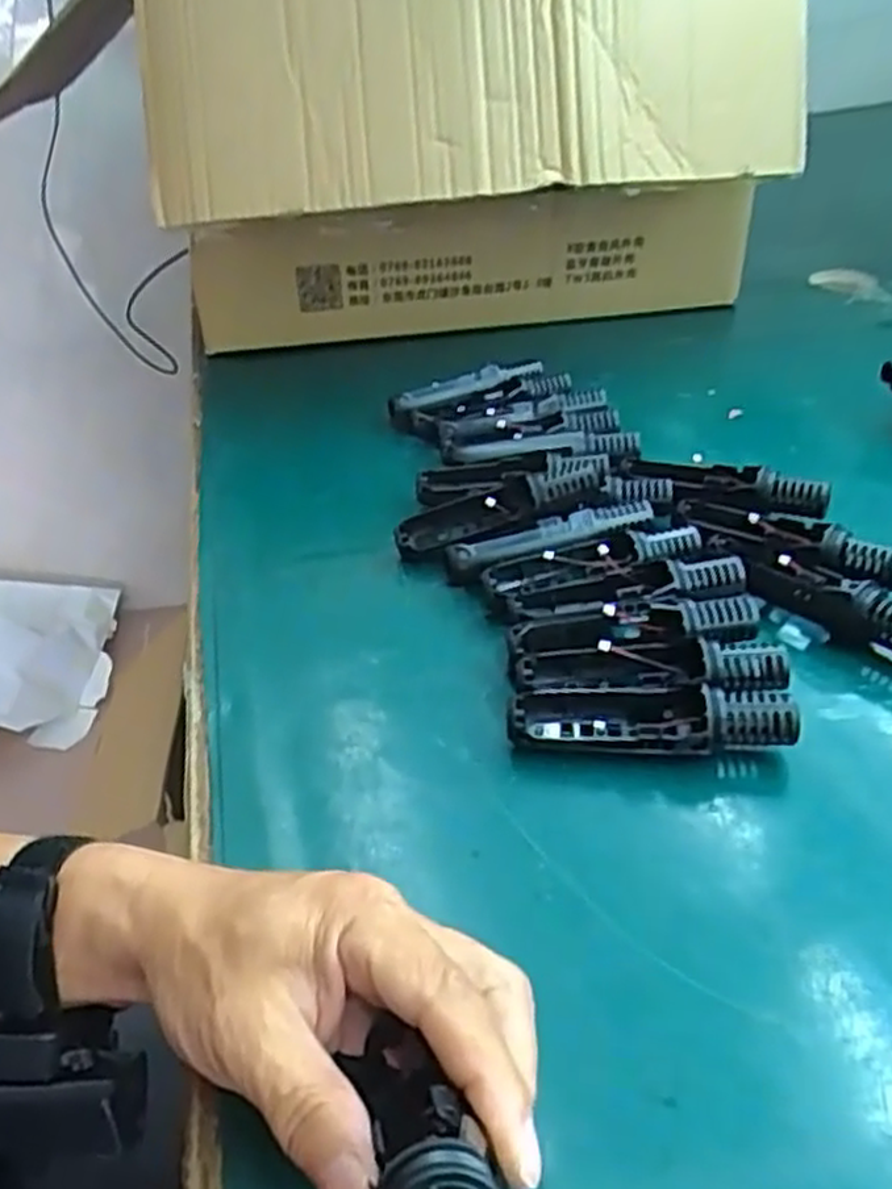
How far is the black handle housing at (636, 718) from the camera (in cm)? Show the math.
Edge pixels: (506, 722), (801, 722)
Real size ~ 13.3 cm
Size in the image = 801 - 506 = 295 px
Focal length ~ 920 px
Distance from the camera = focal length * real size / size in the image = 920 * 13.3 / 295 = 41.5 cm
